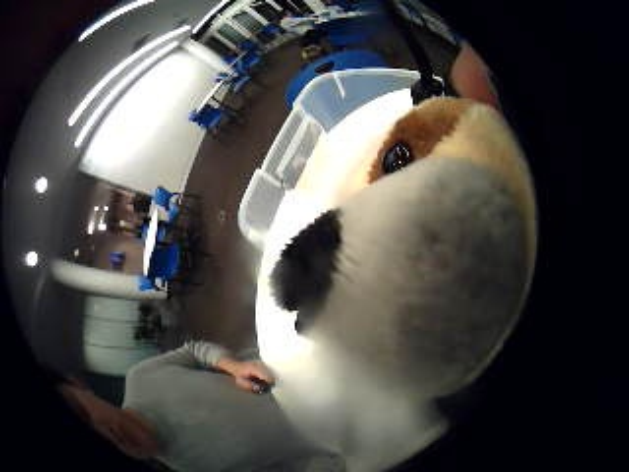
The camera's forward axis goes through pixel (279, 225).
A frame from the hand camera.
the point at 197,353 depth: 360 millimeters
